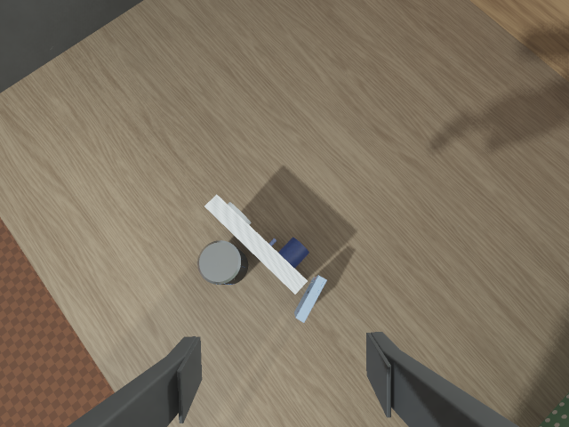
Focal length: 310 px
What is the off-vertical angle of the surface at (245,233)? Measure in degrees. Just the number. 90
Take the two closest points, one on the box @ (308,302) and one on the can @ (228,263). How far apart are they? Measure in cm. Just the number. 11.9
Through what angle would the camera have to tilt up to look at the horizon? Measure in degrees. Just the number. 77
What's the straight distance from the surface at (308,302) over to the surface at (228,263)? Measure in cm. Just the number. 14.6
